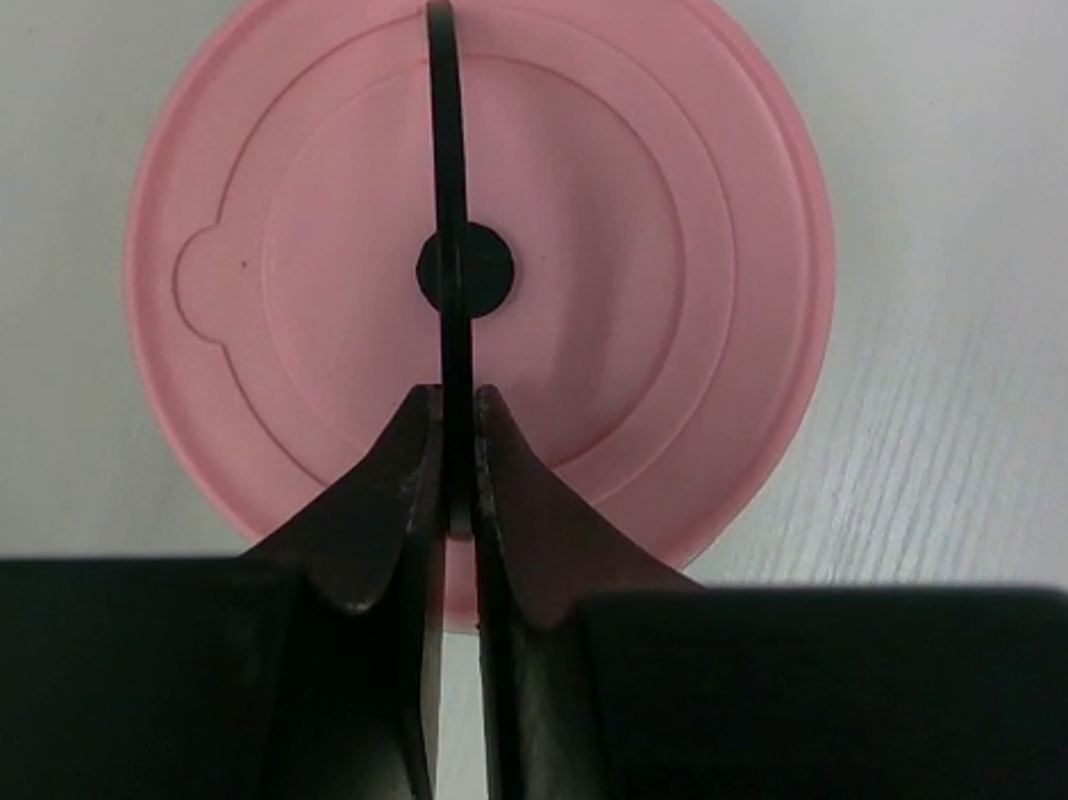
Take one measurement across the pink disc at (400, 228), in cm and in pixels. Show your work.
Physical size ≈ 12.0 cm
Edge pixels: (133, 211), (832, 256)
Size in the image = √((832 - 133)² + (256 - 211)²) = 700 px
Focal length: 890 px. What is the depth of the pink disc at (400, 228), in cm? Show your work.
Depth = focal length × physical size / size in the image = 890 × 12.0 / 700 = 15.3 cm
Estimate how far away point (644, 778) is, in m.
0.029
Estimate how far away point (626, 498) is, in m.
0.152
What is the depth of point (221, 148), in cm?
15.6
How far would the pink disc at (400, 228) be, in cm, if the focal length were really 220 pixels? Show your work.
Depth = focal length × physical size / size in the image = 220 × 12.0 / 700 = 3.8 cm
